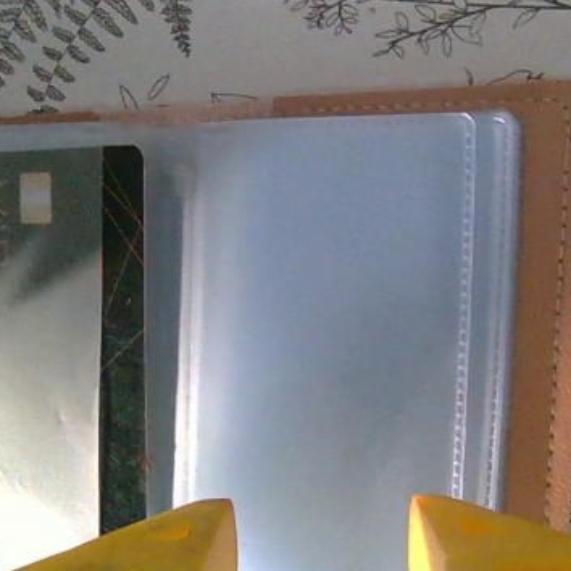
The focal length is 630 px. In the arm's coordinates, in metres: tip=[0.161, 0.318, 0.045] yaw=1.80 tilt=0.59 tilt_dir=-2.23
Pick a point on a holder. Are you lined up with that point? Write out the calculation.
Holder: at (279, 341)
Where the gripper would land: (370, 488)
Gap right in the image ≈ -0.017 m
Gap up in the image ≈ 0.027 m
Image right, in the arm's axes = (cos(yaw), sin(yaw)) = (cos(1.80), sin(1.80)) = (-0.227, 0.974)
Image up, in the arm's axes = (-sin(yaw), cos(yaw)) = (-0.974, -0.227)
Move = gap right · image right + gap up · image up = -0.017 · (-0.227, 0.974) + 0.027 · (-0.974, -0.227) = (-0.022, -0.023) m
Goal = tip + move = (0.161, 0.318) + (-0.022, -0.023) = (0.139, 0.295) m
Length of the move = √((-0.022)² + (-0.023)²) = 0.032 m
Lined up (within 0.02 m)? 0.032 ≥ 0.02, so no
